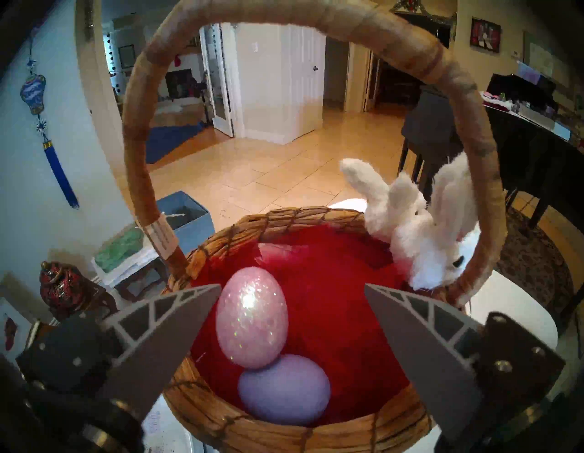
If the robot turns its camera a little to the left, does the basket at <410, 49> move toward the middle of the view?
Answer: no
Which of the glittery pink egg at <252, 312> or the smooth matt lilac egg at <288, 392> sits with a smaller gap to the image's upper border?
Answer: the glittery pink egg
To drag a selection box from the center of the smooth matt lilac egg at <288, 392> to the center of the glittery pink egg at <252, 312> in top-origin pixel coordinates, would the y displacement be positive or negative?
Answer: negative
